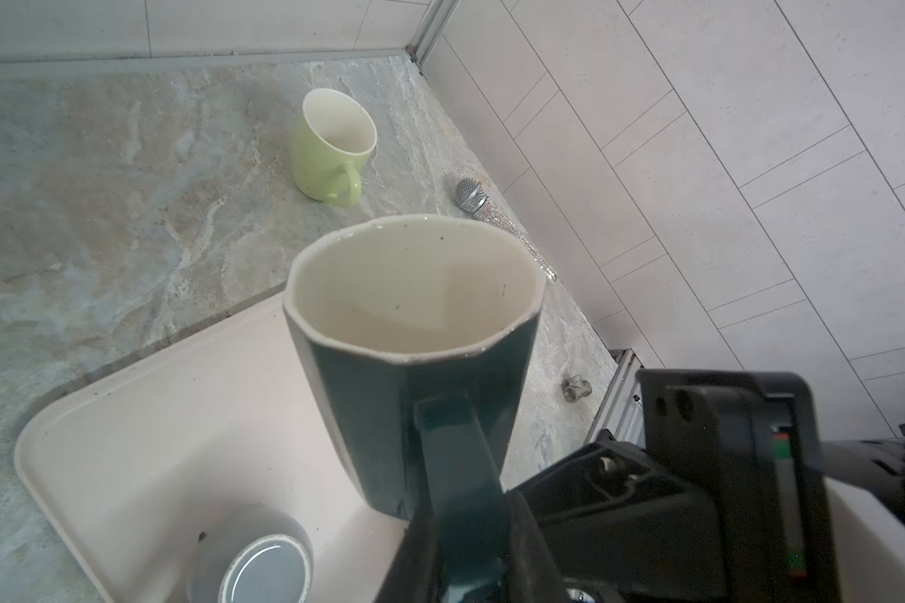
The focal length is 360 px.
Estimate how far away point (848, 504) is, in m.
0.09
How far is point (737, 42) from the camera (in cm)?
50.1
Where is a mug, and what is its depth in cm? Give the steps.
Pixel: (328, 182)
Edge pixels: (292, 135), (368, 157)
Size in the image = √((368 − 292)² + (157 − 135)²) = 79 px
Physical size ≈ 8.7 cm
Depth = focal length × physical size / size in the image = 360 × 8.7 / 79 = 39.6 cm
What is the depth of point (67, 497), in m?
0.26
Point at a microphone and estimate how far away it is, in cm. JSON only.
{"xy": [470, 196], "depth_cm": 59.9}
